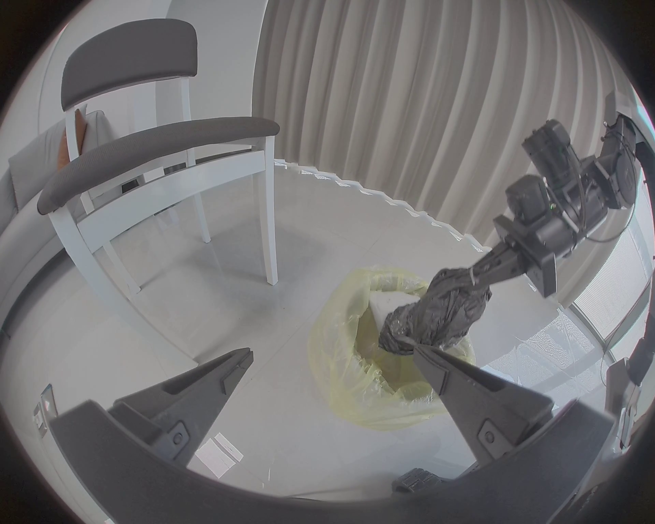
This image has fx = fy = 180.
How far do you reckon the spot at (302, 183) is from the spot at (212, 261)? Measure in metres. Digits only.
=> 0.965
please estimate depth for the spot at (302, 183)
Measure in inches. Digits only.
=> 51.3
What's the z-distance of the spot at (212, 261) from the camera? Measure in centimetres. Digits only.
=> 59.5
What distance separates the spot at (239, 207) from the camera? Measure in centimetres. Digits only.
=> 90.8
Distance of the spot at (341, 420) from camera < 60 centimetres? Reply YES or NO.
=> YES.
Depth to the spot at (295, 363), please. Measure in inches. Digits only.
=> 15.8
